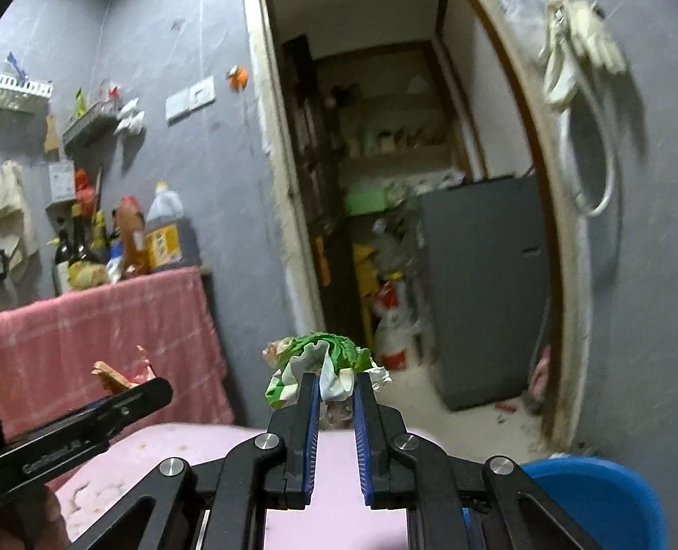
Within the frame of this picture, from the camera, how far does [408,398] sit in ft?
4.272

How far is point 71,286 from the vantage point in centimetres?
61.1

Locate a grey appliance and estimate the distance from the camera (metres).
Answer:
(484,288), 1.013 metres

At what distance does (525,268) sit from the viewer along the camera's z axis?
3.238 ft

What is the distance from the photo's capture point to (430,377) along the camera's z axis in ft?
4.580

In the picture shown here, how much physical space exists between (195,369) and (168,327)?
122 mm

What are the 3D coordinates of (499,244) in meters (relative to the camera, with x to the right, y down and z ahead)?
(0.567, -0.118, 0.992)

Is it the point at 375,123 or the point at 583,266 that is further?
the point at 375,123

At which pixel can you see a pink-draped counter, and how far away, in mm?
(107, 338), 401 mm

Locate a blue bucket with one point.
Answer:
[600, 510]

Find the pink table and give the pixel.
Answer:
[333, 535]

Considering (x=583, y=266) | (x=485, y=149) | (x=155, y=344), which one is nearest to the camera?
(x=155, y=344)

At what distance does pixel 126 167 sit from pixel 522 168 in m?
1.508

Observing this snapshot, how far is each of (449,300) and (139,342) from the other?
93.8 centimetres

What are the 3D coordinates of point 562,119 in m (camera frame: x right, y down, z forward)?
(0.478, -0.347, 0.474)

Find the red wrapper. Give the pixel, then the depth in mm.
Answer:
(117, 378), 155 mm

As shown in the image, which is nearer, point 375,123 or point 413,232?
point 413,232

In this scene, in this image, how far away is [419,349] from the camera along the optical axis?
1.631 meters

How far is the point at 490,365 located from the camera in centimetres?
104.5

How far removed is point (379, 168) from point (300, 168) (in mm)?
1216

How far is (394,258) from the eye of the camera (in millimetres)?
1694

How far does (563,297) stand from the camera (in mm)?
676
